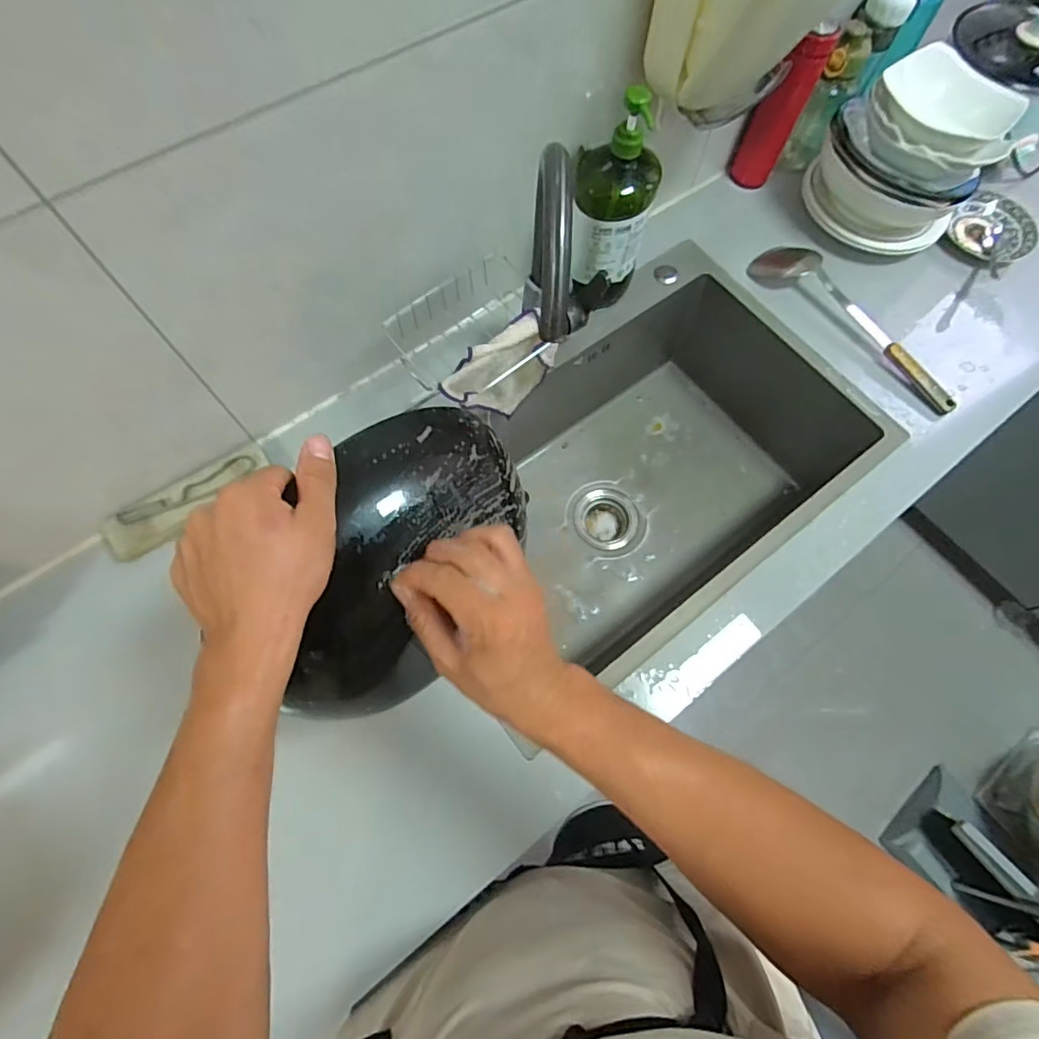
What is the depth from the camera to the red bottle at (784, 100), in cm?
84.4
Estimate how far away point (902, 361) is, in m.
0.808
